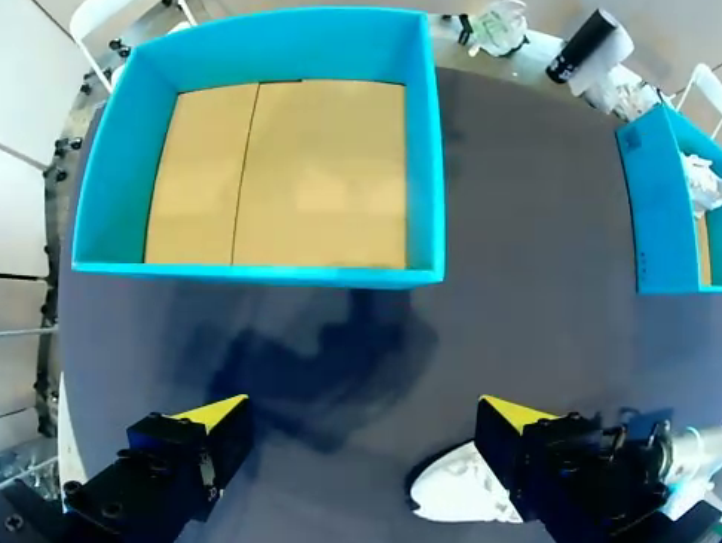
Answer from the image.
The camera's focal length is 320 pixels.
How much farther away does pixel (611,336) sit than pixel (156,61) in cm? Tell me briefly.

Estimated 7.8 centimeters.

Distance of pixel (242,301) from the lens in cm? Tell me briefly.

36.7 centimeters or so.

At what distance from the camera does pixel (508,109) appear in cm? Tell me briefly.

Approximately 39.6 centimeters.

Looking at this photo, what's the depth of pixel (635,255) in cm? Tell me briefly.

About 38.2 centimeters from the camera.

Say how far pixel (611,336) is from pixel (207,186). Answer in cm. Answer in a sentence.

I get 63.7 centimeters.

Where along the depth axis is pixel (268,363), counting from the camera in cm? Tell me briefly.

Maybe 36.2 centimeters.

